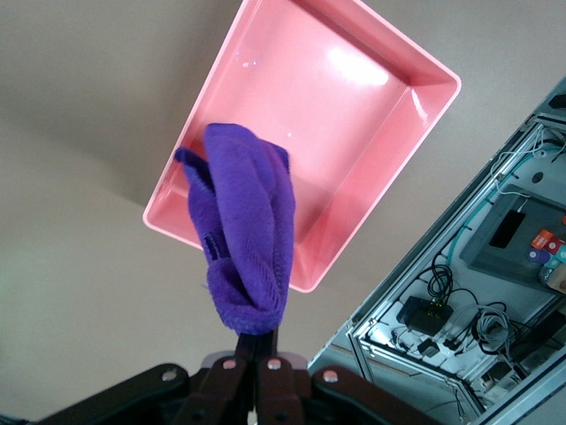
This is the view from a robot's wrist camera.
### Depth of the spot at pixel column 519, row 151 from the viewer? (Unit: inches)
Somewhere near 48.8 in.

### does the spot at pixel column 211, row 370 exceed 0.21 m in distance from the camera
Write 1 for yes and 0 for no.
0

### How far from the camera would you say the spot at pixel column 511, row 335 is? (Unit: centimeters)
Looks like 170.5 cm.

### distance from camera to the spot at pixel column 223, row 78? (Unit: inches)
About 17.0 in from the camera.

